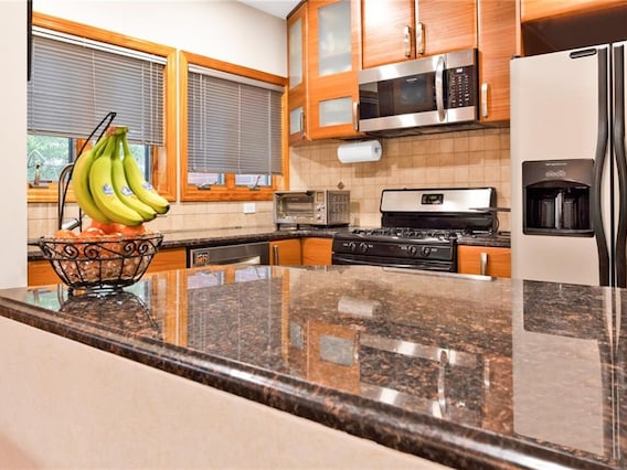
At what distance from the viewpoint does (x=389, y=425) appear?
1.49 feet

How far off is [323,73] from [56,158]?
1864 millimetres

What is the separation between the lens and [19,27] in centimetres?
123

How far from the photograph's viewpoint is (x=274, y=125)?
4.36m

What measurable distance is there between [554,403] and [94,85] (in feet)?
10.6

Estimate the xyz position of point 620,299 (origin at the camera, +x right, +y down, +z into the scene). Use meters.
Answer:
(0.58, 0.12, 1.05)

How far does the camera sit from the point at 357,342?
685 millimetres

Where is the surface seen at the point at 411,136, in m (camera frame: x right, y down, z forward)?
(0.67, -0.68, 3.81)

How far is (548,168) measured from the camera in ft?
8.01

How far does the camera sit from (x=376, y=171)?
4.00 m

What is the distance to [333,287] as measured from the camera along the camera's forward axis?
1.16 m

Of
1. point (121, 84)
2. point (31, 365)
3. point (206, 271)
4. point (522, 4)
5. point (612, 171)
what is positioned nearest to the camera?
point (31, 365)

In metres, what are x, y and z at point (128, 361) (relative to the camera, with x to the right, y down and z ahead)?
(-0.25, 0.17, 0.75)

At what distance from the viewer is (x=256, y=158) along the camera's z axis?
420 cm

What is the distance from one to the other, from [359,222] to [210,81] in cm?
147

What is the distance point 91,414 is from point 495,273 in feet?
7.75

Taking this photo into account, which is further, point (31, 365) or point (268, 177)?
point (268, 177)

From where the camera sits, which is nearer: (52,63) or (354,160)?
(52,63)

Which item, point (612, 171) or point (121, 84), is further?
point (121, 84)

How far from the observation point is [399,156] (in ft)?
12.7

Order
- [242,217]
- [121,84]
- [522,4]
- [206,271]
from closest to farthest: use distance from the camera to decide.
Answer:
[206,271] → [522,4] → [121,84] → [242,217]

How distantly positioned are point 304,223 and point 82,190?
9.11ft

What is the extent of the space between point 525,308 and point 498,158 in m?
2.72
